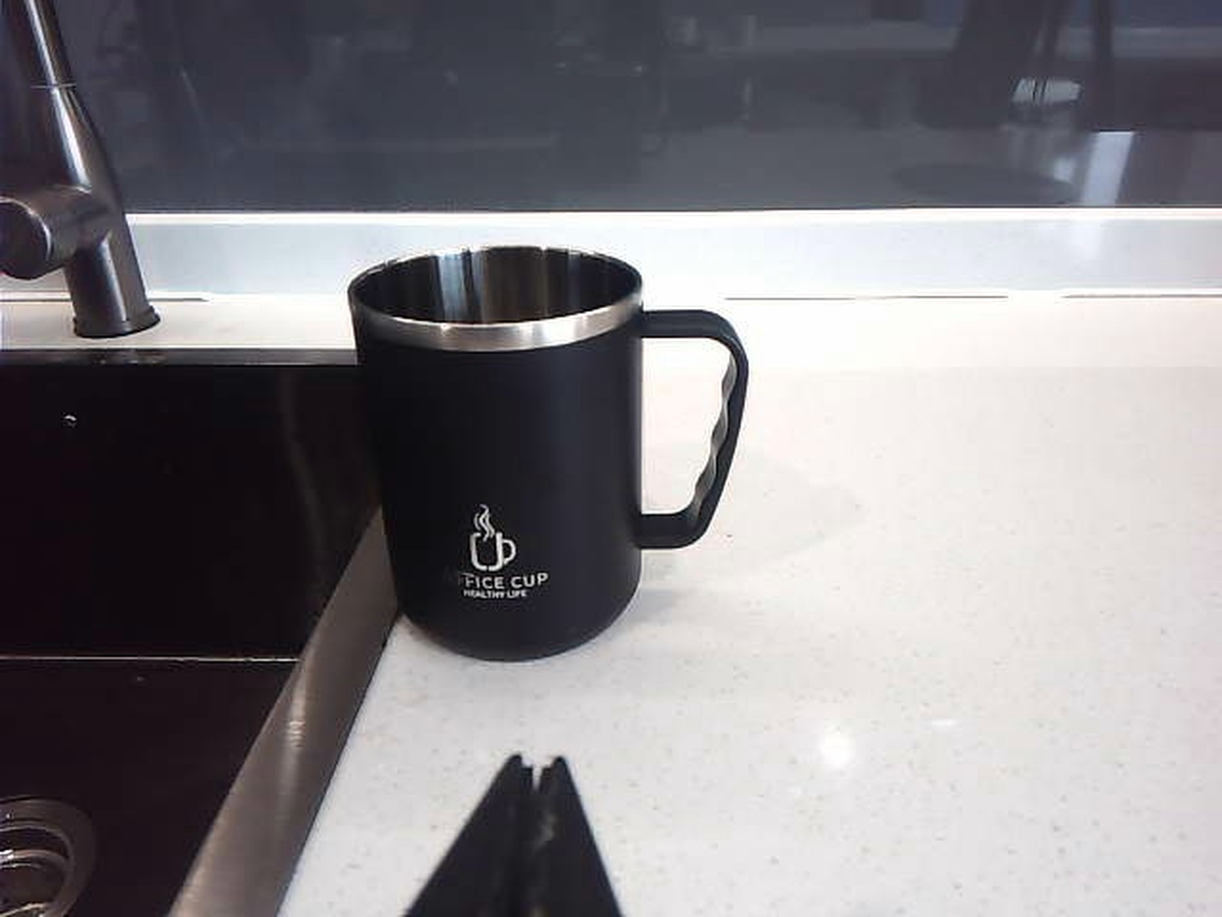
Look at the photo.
If the gripper drifted off the faucet and ended up over the handle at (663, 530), which way did it drift, left or right? -> right
If the screen darkens row by row starting at the top, which of the handle or the mug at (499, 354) goes dark first? -> the mug
In a frame centered on the mug with image x pointing right, is the x coordinate of the faucet negative or positive? -> negative
In the OpenGL convention, where the camera looks down the negative z axis, which object has a z value nearer to zero, the faucet or the handle? -> the handle
Suppose a radar at the camera lens pinged once. Would the echo off the handle arrive after the echo off the faucet? -> no
